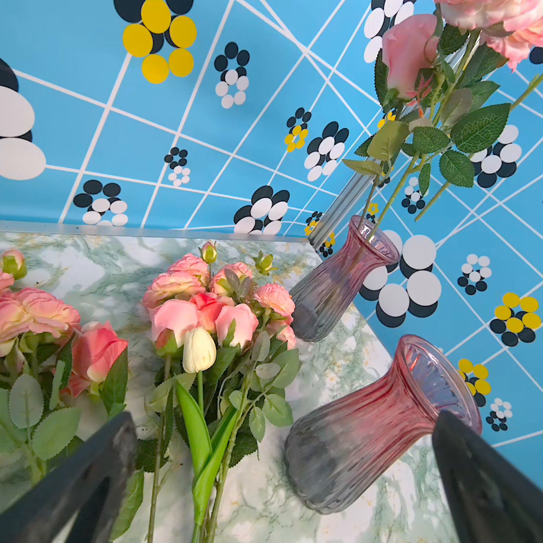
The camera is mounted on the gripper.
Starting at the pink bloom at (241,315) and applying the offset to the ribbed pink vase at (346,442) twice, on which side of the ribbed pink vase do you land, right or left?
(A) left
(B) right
(B) right
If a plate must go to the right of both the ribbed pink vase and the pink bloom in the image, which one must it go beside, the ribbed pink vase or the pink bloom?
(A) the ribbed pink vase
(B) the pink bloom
(A) the ribbed pink vase
